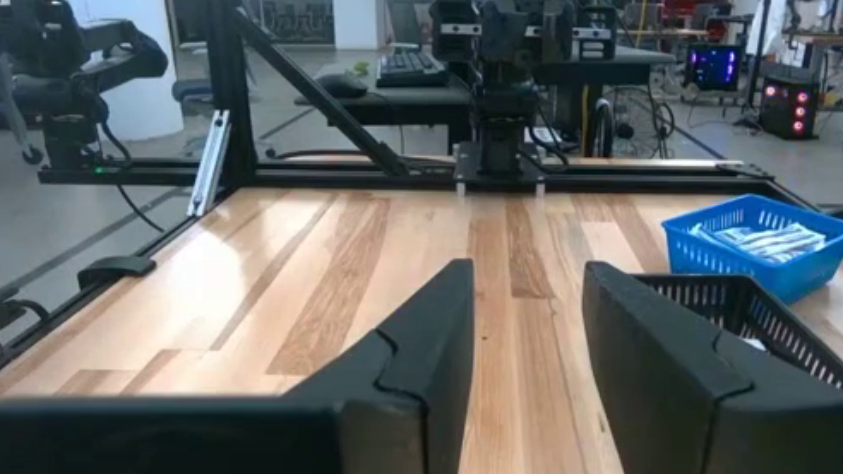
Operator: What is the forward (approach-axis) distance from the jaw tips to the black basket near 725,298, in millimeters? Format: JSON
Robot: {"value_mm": 265}
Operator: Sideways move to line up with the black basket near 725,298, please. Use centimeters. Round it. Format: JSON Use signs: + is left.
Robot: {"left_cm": -17}
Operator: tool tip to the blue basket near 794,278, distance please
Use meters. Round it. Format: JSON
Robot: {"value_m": 0.42}
